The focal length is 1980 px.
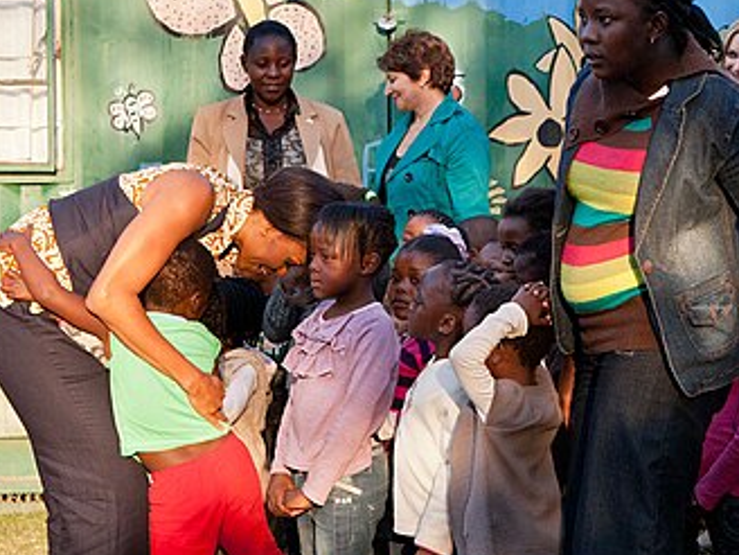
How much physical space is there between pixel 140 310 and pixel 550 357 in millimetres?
1159

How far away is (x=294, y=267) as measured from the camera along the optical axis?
6216 mm

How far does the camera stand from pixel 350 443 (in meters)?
5.50

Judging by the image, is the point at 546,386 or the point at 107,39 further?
the point at 107,39

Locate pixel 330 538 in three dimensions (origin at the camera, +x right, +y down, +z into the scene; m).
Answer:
(-0.11, 0.72, 5.53)

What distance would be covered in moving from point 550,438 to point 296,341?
1.04 m

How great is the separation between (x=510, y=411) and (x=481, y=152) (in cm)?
250

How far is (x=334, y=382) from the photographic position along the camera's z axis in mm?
5522

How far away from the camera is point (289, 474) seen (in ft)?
18.4

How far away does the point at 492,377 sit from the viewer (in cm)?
478

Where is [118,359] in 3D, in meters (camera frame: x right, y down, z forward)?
(-0.69, 0.23, 5.52)

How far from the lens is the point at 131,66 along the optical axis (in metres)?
8.88

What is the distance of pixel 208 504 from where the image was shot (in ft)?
18.2

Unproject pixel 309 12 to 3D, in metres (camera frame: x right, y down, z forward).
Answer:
(-0.27, -1.18, 8.82)

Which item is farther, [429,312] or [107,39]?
[107,39]

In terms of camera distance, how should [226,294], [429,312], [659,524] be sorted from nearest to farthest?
[659,524] → [429,312] → [226,294]

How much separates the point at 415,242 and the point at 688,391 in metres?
1.48

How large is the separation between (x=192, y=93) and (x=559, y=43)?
65.2 inches

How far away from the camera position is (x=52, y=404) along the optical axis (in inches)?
222

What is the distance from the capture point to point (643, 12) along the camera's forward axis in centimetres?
444

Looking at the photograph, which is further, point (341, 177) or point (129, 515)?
point (341, 177)

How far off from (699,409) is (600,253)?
1.37 feet

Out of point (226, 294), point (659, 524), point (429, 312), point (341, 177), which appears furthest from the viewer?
point (341, 177)
